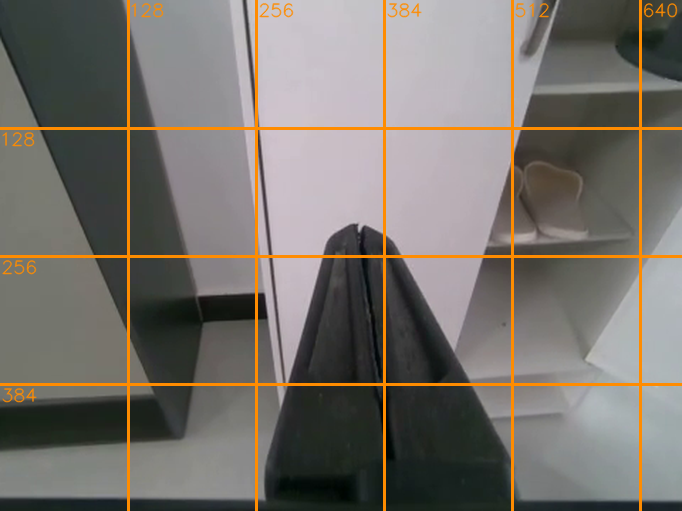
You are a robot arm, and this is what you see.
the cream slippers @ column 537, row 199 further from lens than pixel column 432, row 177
Yes.
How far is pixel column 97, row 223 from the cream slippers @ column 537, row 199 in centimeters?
About 60.5 cm.
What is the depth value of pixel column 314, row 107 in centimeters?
About 42.1 cm.
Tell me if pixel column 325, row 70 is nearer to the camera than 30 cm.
No.
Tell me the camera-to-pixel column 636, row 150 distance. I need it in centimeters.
About 66.4 cm.
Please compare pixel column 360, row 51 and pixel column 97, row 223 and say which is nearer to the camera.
Pixel column 360, row 51.
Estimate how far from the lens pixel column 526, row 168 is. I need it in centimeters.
About 73.8 cm.
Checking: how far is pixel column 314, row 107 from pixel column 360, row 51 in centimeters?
About 6.1 cm.
